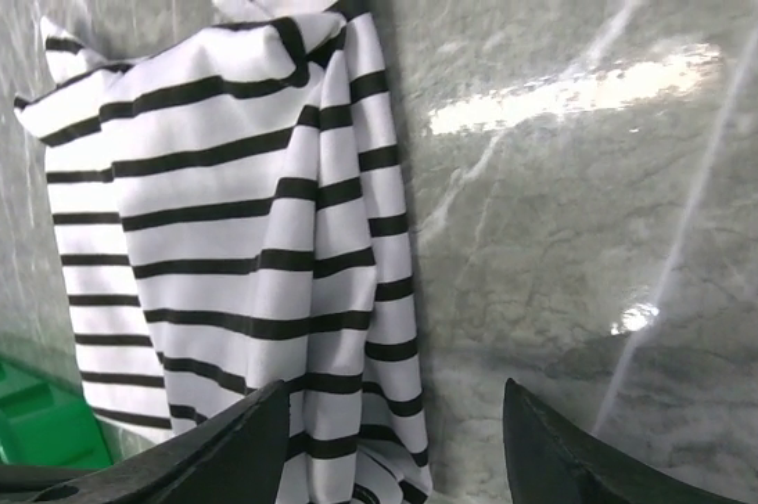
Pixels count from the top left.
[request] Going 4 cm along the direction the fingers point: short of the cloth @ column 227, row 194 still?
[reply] Yes
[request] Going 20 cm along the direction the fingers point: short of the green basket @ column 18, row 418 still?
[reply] No
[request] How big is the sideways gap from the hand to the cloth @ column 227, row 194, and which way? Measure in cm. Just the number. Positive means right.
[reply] -5
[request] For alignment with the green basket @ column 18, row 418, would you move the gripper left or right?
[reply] left
